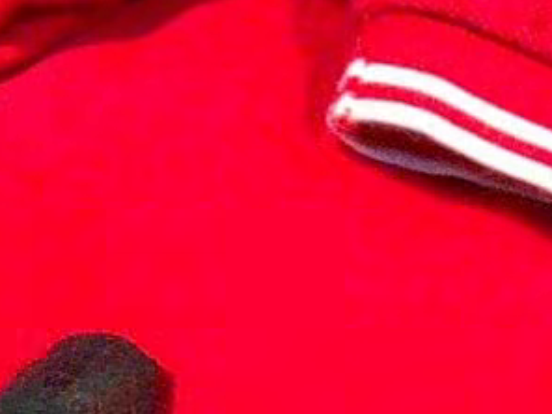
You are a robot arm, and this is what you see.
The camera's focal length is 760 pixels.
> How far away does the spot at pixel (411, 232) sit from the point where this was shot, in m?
0.123 metres, roughly.
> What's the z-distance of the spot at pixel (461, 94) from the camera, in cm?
Its depth is about 11.8 centimetres.
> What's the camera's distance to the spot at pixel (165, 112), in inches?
Close to 5.6 inches.
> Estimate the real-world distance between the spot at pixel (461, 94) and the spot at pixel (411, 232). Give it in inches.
I get 0.9 inches.
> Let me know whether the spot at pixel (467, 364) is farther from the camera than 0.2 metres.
no
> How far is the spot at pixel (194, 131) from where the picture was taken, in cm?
Somewhere near 13.9 centimetres.
